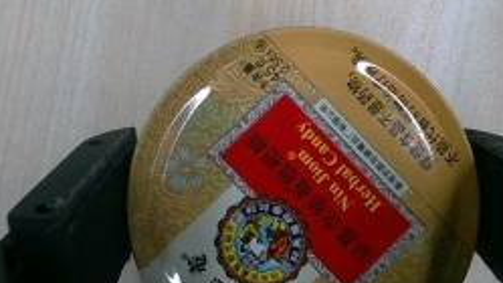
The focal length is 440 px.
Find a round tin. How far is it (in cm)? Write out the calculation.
Pixel: (304, 193)
Edge pixels: (130, 198), (477, 198)
Size in the image = 477 - 130 = 347 px
True size ≈ 6.3 cm
Distance from the camera = focal length * true size / size in the image = 440 * 6.3 / 347 = 8.0 cm
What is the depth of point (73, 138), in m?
0.110
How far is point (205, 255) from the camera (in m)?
0.076
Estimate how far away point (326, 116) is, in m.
0.076
